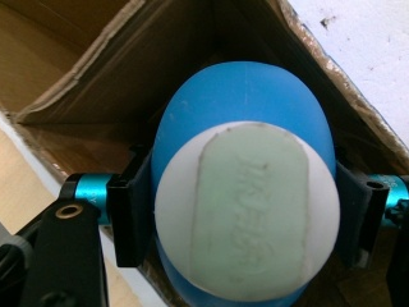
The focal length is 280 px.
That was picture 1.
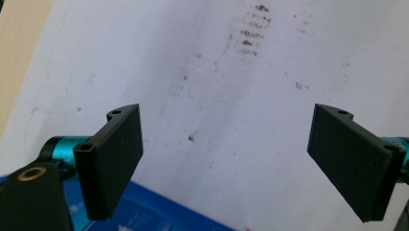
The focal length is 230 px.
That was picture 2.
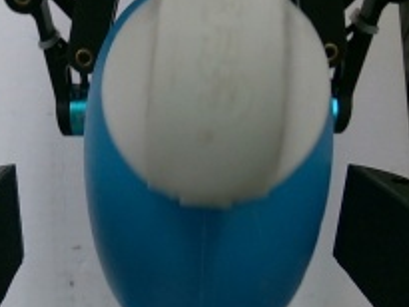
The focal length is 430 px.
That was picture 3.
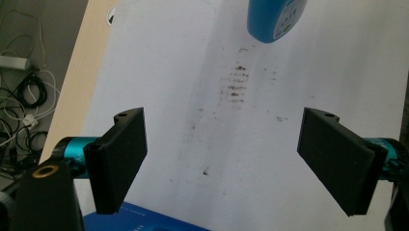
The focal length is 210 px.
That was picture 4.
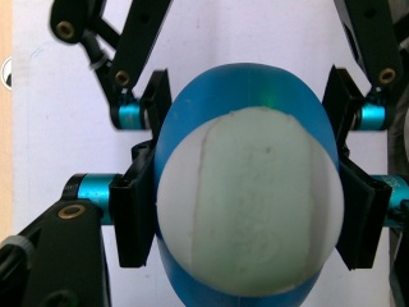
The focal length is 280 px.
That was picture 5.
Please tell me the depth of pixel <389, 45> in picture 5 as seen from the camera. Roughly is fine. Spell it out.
four inches
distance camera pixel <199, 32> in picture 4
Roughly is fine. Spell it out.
fifteen inches
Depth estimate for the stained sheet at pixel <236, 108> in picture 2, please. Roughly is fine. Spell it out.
eleven inches
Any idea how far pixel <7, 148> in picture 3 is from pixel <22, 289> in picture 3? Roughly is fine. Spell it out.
five inches
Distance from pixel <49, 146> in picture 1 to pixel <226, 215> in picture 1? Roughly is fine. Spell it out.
three inches
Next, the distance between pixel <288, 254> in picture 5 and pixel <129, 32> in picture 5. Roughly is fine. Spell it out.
four inches
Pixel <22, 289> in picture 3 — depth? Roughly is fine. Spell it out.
fourteen inches
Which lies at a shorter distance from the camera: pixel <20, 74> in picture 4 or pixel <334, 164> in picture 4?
pixel <334, 164> in picture 4
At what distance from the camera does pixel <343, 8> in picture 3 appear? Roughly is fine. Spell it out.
five inches
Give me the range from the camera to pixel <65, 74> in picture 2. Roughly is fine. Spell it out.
twelve inches
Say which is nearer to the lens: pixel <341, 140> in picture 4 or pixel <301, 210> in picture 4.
pixel <341, 140> in picture 4
